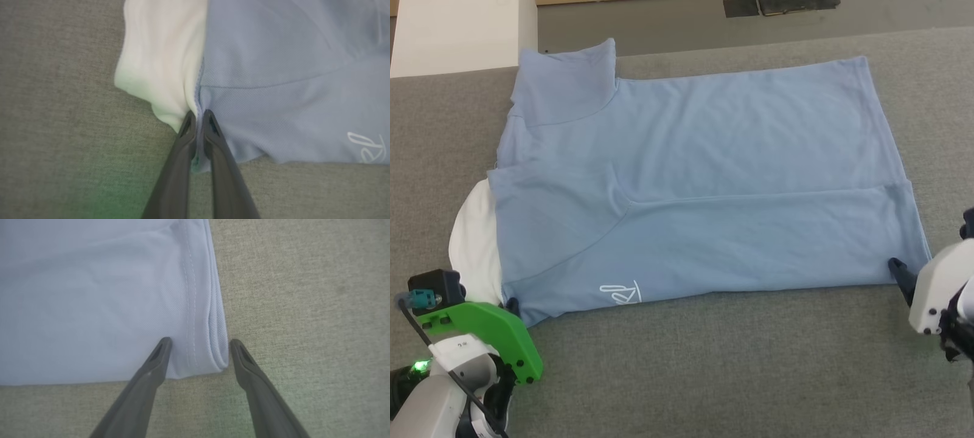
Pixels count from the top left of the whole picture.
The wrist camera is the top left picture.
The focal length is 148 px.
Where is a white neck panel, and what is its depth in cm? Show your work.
Pixel: (161, 61)
Edges: (119, 58), (199, 67)
Span in pixels = √((199 − 119)² + (67 − 58)²) = 81 px
Real span ≈ 5.2 cm
Depth = focal length × real span / span in pixels = 148 × 5.2 / 81 = 9.5 cm
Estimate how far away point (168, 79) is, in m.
0.10
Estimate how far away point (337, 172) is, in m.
0.10
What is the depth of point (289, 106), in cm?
10.4
